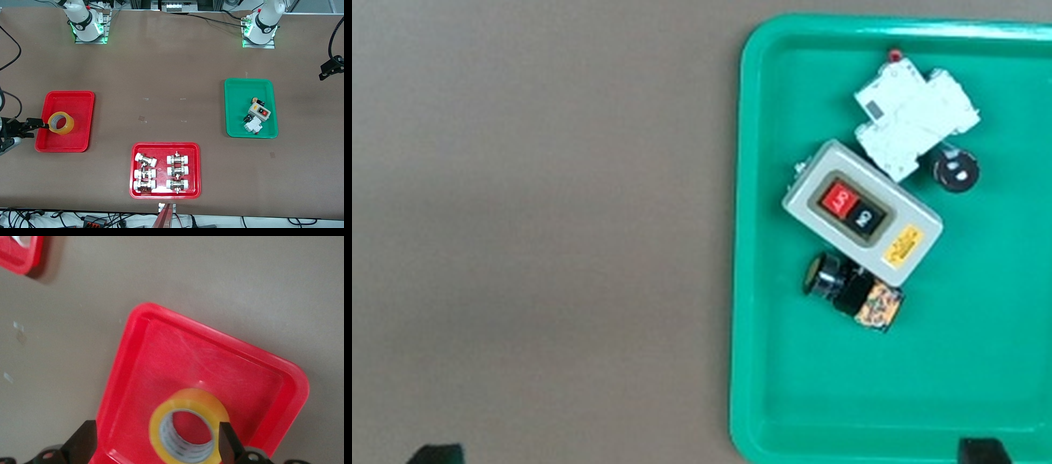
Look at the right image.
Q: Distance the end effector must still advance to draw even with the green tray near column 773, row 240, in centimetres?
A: About 43.9 centimetres.
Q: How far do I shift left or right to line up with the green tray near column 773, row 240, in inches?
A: Right 0.5 inches.
